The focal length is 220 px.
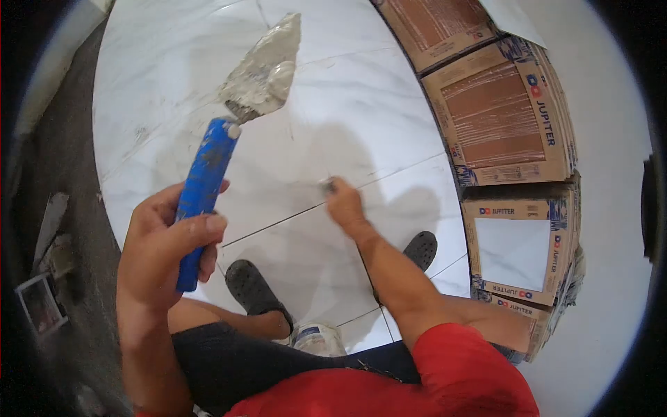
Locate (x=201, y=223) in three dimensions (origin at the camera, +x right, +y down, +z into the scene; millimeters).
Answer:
(-94, 10, 135)

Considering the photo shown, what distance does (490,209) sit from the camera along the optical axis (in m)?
0.560

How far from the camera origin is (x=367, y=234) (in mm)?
388

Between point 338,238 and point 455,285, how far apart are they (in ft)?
1.760

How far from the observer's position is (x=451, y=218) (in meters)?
0.666

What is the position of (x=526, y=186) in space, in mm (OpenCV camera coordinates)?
(599, -70, 451)

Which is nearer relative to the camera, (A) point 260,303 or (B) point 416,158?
(A) point 260,303

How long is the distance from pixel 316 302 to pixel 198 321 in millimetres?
442

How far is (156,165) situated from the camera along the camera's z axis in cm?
47.8

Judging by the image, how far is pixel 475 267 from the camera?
709mm

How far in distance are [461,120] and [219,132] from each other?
2.209 feet

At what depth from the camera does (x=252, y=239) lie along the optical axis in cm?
56.9

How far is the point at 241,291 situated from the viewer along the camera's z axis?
0.531 meters

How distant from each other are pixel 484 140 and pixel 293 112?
1.877ft

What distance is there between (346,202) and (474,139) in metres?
0.469

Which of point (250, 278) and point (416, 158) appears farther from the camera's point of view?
point (416, 158)

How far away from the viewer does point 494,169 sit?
1.695 ft

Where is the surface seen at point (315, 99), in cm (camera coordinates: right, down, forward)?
(-4.3, -30.4, 53.8)

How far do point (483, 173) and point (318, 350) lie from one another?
72.4 cm

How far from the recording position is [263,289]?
55.6 cm
